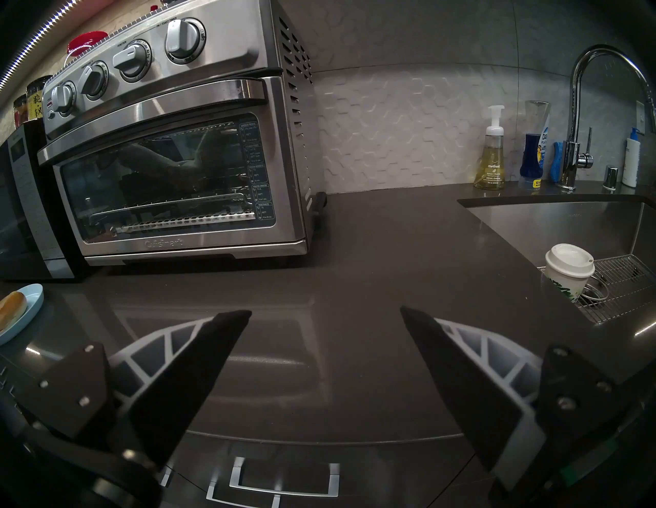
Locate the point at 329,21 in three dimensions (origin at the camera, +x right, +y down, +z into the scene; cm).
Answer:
(1.1, -51.1, 49.1)

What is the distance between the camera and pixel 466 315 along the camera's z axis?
238mm

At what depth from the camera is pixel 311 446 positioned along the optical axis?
149 mm

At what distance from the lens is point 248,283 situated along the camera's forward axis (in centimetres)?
33.3

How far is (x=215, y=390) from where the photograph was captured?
0.632ft

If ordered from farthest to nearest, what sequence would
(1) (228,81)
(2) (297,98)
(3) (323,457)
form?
(2) (297,98)
(1) (228,81)
(3) (323,457)

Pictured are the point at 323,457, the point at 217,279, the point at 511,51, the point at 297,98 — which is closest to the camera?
the point at 323,457

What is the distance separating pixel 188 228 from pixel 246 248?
86 millimetres

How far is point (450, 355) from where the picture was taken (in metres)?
0.078

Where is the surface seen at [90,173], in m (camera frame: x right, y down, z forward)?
(-0.343, -0.108, 0.307)

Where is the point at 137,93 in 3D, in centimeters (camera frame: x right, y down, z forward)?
(-21.5, -17.8, 24.2)

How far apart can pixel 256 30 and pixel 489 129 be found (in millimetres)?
565

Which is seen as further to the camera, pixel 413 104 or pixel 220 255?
pixel 413 104

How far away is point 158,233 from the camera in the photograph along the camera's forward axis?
0.334 m

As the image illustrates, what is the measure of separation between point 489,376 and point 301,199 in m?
0.272

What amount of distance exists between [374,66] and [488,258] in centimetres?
49.6

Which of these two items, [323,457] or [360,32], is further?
[360,32]

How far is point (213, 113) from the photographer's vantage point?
0.246 m

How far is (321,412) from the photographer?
172 mm

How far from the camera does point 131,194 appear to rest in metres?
0.322

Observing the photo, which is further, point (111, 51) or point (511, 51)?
point (511, 51)

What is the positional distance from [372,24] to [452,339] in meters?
0.675

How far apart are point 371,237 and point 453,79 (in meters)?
0.459
